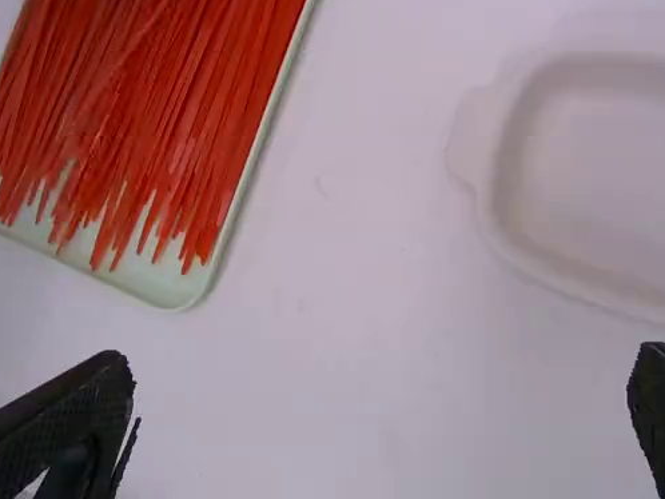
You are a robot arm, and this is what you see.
What is the distance between the camera and the pale empty dish near (644, 164)?
32.0 cm.
Left or right of the gripper: the pale empty dish near (644, 164)?
Right.
